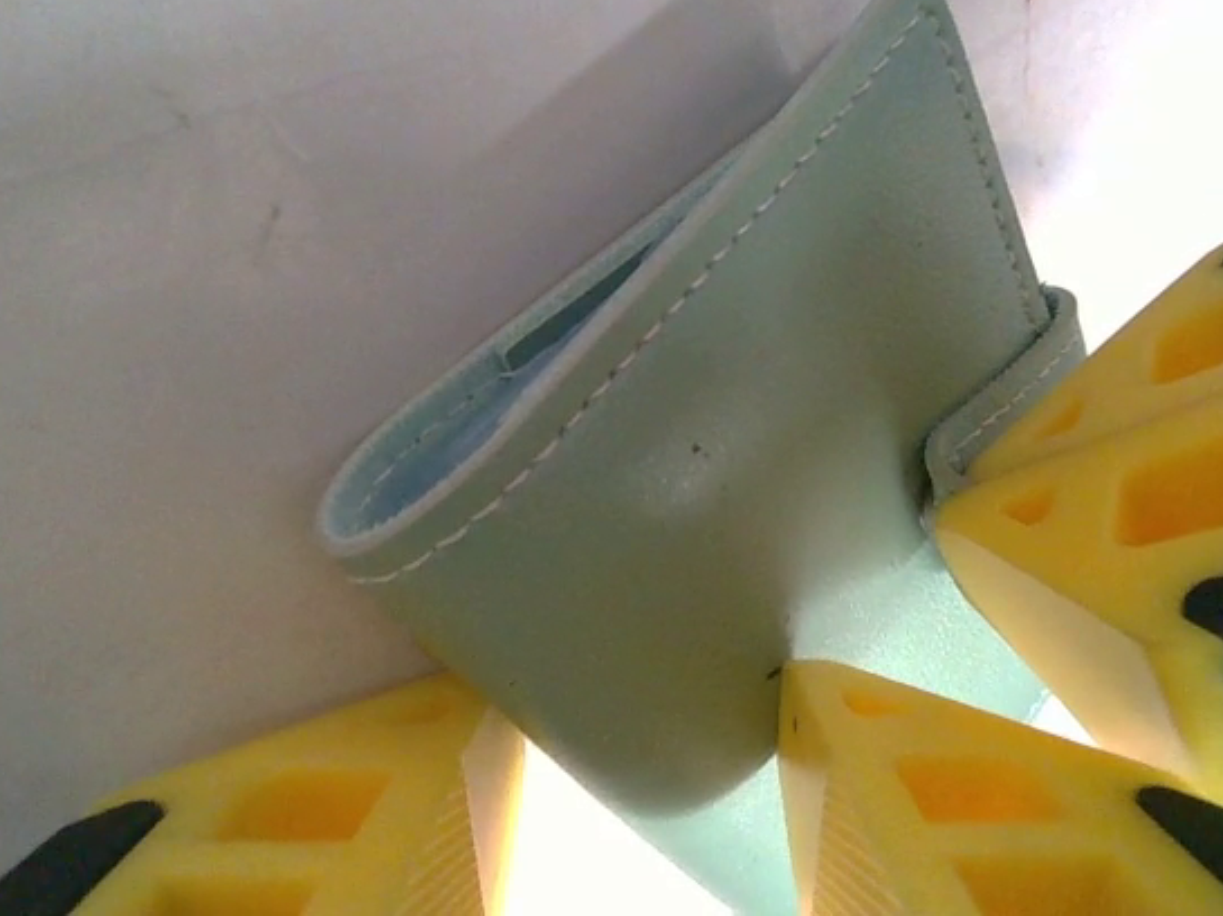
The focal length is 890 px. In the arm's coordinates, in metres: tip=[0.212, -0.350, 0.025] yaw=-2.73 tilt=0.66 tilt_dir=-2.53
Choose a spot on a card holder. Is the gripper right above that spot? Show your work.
Card holder: pixel (741, 445)
Spot straight below the gripper: (646, 704)
Gap right in the picture ≈ 0.007 m
Gap up in the picture ≈ 0.029 m
Picture right, in the arm's axes = (cos(yaw), sin(yaw)) = (cos(-2.73), sin(-2.73)) = (-0.916, -0.400)
Picture up, in the arm's axes = (-sin(yaw), cos(yaw)) = (0.400, -0.916)
Move = gap right × picture right + gap up × picture up = 0.007 × (-0.916, -0.400) + 0.029 × (0.400, -0.916) = (0.005, -0.029) m
Target = tip + move = (0.212, -0.350) + (0.005, -0.029) = (0.217, -0.379) m
Distance to move = √(0.005² + (-0.029)²) = 0.029 m
Lined up (within 0.02 m)? 0.029 ≥ 0.02, so no
